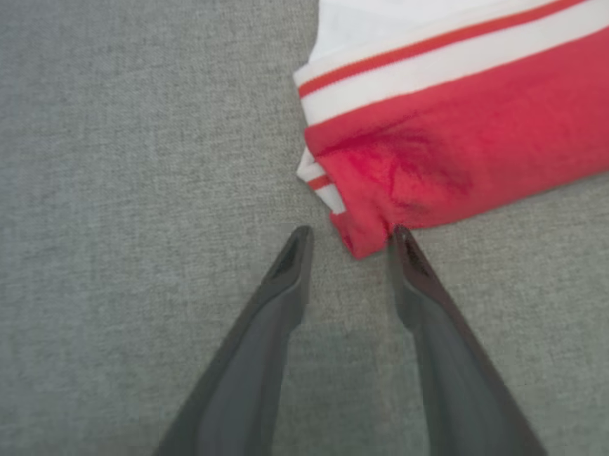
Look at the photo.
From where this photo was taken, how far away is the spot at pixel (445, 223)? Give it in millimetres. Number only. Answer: 93
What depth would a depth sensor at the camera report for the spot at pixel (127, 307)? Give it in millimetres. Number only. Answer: 101
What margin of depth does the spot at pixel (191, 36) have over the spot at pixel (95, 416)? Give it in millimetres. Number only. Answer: 21
